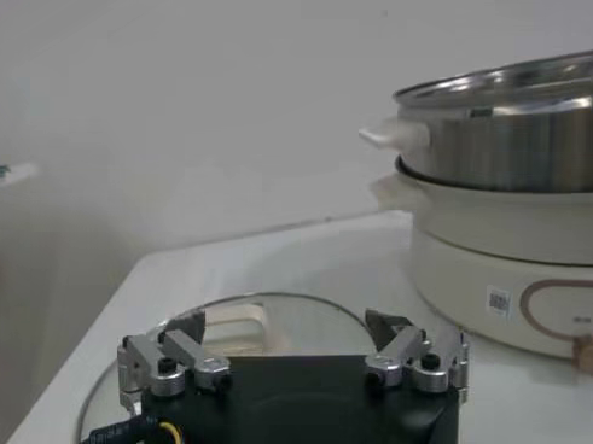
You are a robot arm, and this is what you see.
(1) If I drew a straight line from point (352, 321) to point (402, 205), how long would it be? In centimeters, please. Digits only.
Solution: 13.5
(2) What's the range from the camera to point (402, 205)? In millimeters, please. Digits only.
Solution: 389
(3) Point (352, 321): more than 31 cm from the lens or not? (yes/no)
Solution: yes
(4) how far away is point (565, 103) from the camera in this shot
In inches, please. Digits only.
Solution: 10.4
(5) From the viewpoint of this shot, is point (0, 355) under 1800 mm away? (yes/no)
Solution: yes
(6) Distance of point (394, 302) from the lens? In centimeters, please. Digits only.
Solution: 45.8
